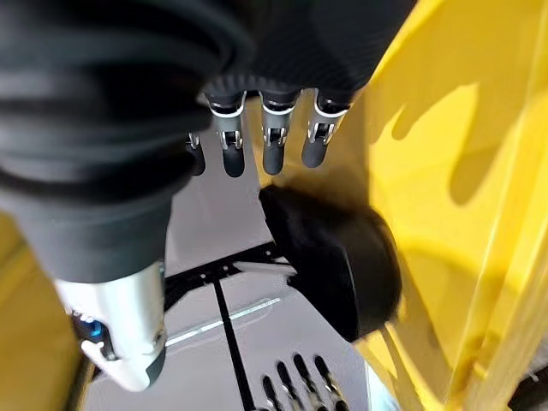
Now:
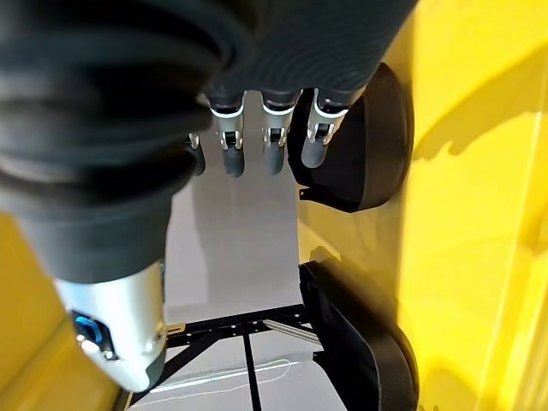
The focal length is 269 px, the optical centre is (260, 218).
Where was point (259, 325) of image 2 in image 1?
[231, 270]
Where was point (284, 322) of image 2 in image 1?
[256, 261]
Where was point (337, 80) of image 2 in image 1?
on the gripper
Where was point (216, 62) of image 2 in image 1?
on the gripper
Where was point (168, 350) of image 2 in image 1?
hidden
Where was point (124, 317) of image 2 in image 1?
on the gripper
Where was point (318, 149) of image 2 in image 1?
on the gripper
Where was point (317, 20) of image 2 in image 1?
on the gripper
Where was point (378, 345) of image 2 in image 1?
[358, 248]
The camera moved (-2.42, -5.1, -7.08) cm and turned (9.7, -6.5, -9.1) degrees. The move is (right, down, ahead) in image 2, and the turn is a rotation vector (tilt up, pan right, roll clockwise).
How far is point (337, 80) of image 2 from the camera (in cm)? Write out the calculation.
Same point in image 1: it moves with the camera, so can't triangulate
Estimated depth ≈ 8.3 cm
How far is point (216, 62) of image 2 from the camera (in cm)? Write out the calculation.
Same point in image 1: it moves with the camera, so can't triangulate
Estimated depth ≈ 5.6 cm
